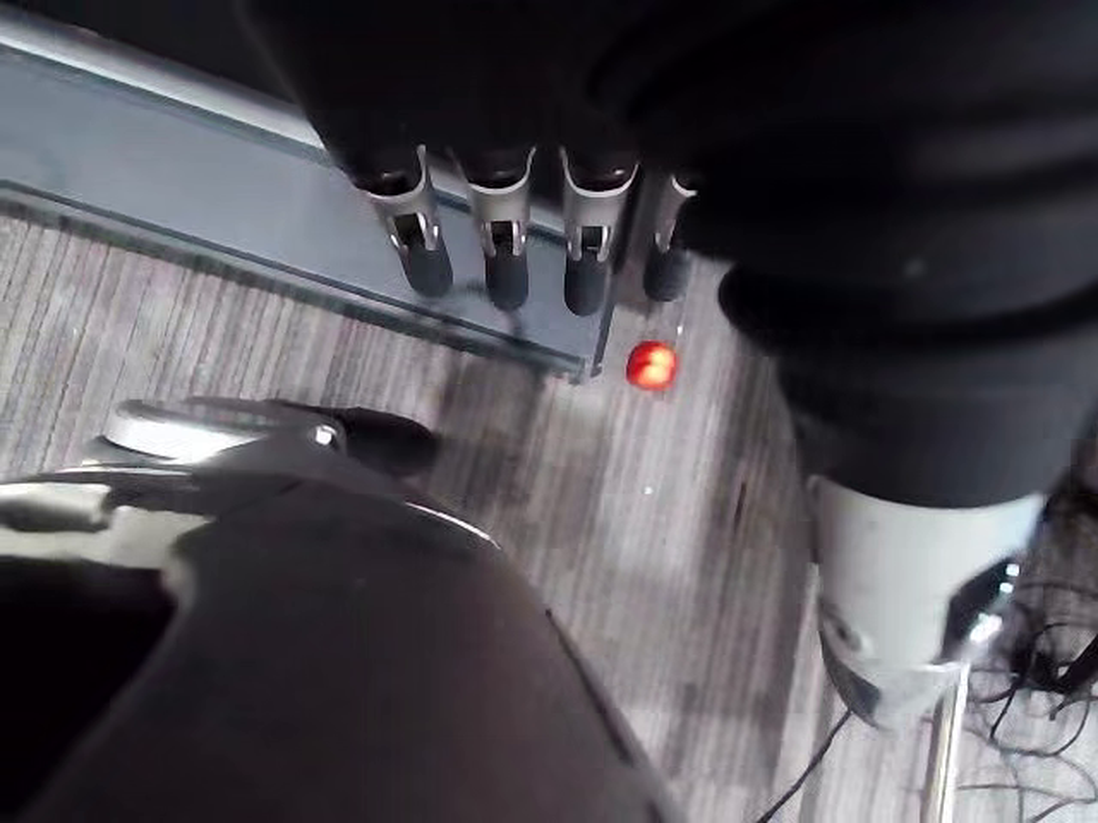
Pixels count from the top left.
how wide would u say the small red ball at (649, 366) is
Report lengths in cm. No need to be exact. Format: JSON

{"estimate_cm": 5}

Quick one: depth of the small red ball at (649, 366) (cm)? No need to be exact. Format: JSON

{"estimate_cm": 55}

